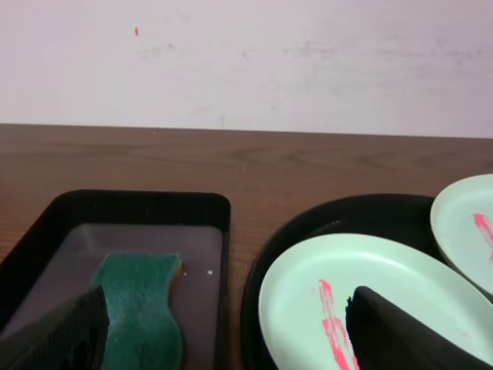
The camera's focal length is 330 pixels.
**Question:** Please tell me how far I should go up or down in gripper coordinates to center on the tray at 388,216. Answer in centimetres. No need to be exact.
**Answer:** 13 cm down

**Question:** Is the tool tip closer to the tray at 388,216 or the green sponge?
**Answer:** the green sponge

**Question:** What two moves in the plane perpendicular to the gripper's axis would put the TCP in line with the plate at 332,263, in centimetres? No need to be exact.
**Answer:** 10 cm right, 14 cm down

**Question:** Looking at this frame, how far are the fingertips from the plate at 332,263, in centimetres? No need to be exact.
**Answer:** 25 cm

